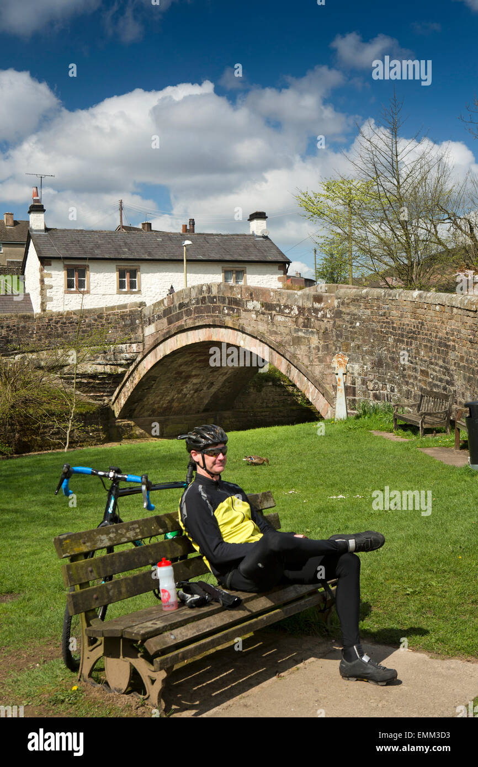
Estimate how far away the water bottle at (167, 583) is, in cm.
368.6
